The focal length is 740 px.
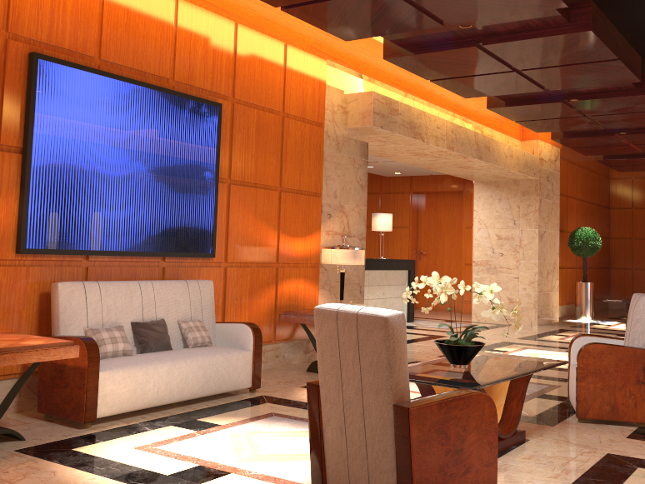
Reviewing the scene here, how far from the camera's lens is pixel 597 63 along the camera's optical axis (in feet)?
24.9

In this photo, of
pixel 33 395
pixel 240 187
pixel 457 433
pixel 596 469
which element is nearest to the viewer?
pixel 457 433

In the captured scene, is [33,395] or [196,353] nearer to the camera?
[33,395]

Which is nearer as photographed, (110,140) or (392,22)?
(110,140)

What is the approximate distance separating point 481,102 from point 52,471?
9.91 m

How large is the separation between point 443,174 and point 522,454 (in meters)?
11.1

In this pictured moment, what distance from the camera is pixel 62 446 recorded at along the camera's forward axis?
4.53 metres

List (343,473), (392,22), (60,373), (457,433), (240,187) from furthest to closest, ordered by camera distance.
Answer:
(240,187)
(392,22)
(60,373)
(343,473)
(457,433)

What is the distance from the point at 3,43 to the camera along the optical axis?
518cm

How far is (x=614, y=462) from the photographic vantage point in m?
4.50

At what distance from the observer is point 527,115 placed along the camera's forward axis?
34.3 feet

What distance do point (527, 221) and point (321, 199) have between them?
6717 mm

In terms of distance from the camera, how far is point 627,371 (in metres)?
5.47

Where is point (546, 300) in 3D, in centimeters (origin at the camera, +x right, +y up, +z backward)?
(429, -111, -1416)

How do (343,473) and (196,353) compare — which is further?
(196,353)

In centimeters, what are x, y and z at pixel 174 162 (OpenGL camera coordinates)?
(-129, 70, -646)

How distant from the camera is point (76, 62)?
18.5ft

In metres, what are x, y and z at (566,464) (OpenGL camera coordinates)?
(1.45, -1.32, -4.44)

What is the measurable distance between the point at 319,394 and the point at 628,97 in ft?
23.6

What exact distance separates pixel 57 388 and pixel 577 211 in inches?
564

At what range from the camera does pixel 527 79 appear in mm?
8399

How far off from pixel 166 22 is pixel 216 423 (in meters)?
3.44

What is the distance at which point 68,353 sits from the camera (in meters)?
4.65
